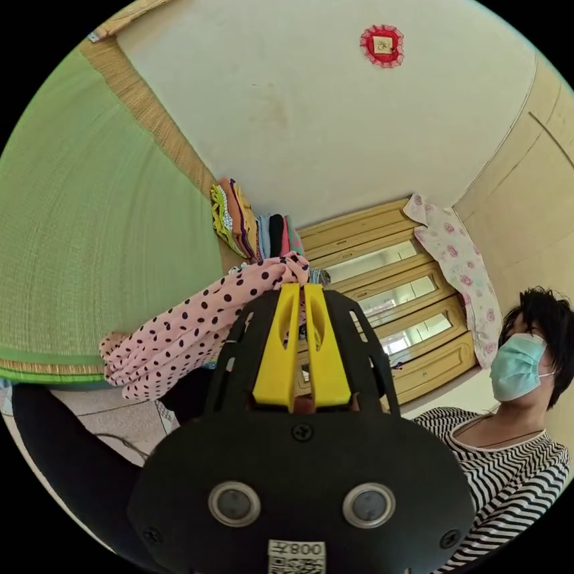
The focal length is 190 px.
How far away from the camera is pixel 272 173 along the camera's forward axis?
3.662ft

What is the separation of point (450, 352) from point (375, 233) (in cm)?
133.2

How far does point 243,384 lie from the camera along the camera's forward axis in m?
0.07

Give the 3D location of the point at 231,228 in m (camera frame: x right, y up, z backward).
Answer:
(-0.275, 0.284, -0.878)

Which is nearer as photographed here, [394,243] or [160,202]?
[160,202]

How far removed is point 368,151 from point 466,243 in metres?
1.40

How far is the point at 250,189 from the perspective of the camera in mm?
1190

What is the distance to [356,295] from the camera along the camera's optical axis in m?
1.56

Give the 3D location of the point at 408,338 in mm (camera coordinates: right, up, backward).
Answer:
(1057, -453, -1396)

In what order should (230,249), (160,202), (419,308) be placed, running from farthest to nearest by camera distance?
(419,308), (230,249), (160,202)

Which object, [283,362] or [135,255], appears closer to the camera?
[283,362]

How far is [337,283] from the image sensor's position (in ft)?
5.33

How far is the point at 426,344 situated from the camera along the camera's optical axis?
1.31 m

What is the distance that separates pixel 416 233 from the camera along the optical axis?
1.50 metres

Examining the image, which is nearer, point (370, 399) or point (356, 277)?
point (370, 399)

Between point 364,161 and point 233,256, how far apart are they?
116.1cm

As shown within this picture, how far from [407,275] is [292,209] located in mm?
1197

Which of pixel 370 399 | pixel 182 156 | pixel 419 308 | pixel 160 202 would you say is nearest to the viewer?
pixel 370 399

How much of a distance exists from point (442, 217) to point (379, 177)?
894 mm

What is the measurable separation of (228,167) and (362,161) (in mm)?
945

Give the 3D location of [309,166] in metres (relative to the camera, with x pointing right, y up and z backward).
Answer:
(0.138, 0.819, -1.125)

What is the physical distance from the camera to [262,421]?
0.05 m

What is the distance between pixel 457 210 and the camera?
190.9 cm
